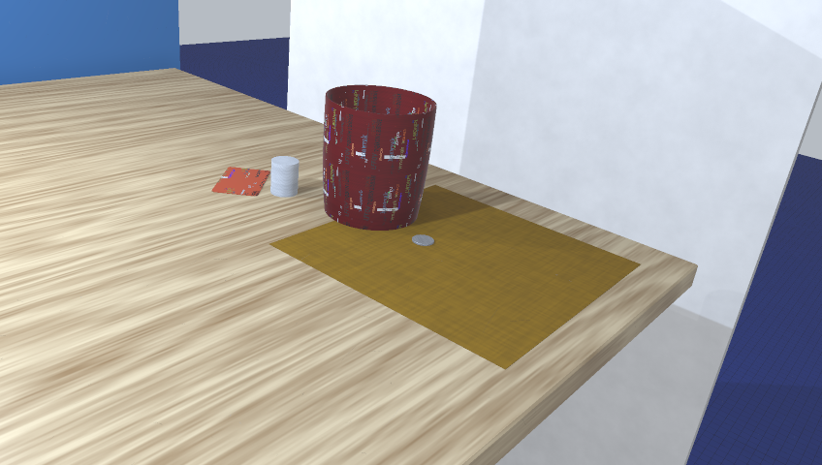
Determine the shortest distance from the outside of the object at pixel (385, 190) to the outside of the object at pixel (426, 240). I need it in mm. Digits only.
24
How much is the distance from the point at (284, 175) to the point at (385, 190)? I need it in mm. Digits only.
140
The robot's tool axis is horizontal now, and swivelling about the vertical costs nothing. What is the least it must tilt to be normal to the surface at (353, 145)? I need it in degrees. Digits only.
1
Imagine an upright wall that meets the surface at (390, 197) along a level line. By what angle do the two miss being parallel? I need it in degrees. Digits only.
4
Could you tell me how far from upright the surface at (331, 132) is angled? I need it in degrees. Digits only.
1
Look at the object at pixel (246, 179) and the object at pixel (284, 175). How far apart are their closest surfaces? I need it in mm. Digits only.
12
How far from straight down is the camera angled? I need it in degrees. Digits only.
65
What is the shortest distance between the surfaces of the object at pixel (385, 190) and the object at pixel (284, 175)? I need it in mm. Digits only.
36
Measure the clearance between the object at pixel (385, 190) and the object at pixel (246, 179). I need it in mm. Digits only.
80
